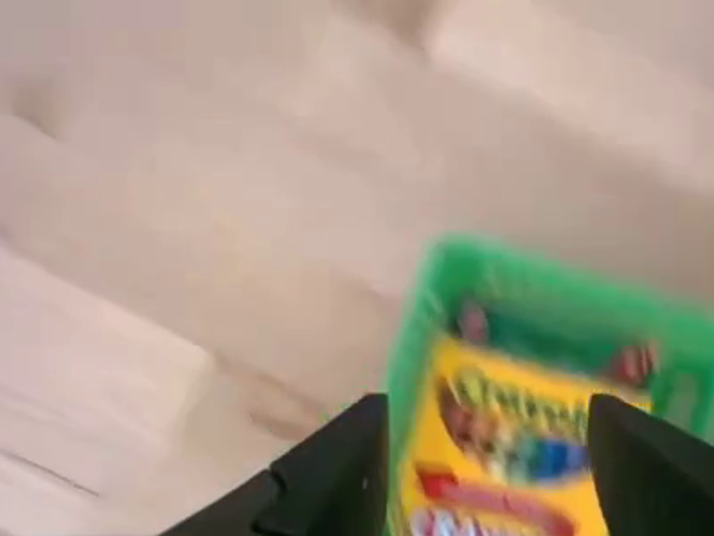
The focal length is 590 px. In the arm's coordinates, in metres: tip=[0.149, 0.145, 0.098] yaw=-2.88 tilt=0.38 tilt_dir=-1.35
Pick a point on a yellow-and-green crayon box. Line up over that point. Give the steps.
Yellow-and-green crayon box: at (497, 486)
Spot straight below the gripper: (471, 384)
Gap right in the picture ≈ 0.008 m
Gap up in the picture ≈ -0.032 m
Picture right, in the arm's axes = (cos(yaw), sin(yaw)) = (cos(-2.88), sin(-2.88)) = (-0.966, -0.259)
Picture up, in the arm's axes = (-sin(yaw), cos(yaw)) = (0.259, -0.966)
Move = gap right * picture right + gap up * picture up = 0.008 * (-0.966, -0.259) + (-0.032) * (0.259, -0.966) = (-0.016, 0.029) m
Goal = tip + move = (0.149, 0.145) + (-0.016, 0.029) = (0.133, 0.174) m
Length of the move = sqrt((-0.016)^2 + 0.029^2) = 0.033 m
Already lined up (within 0.02 m)? 0.033 >= 0.02, so no
